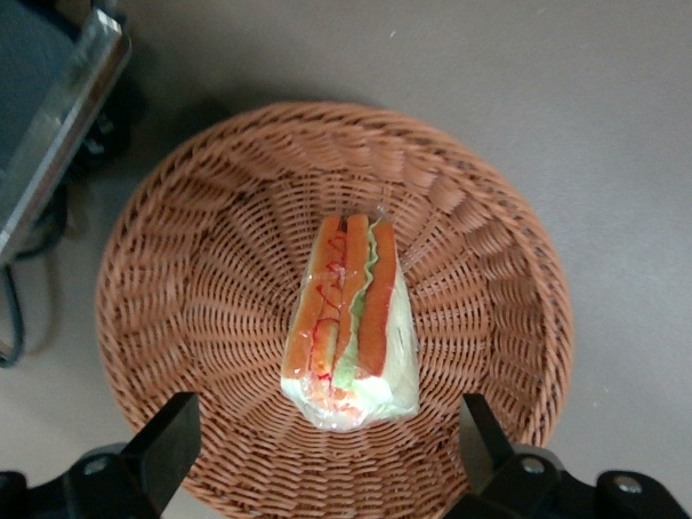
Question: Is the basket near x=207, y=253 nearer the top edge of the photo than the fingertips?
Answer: Yes.

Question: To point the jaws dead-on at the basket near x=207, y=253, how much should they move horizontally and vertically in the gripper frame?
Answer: It's 97 mm left and 32 mm up.

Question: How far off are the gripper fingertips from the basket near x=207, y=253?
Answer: I'd put it at 181 mm.

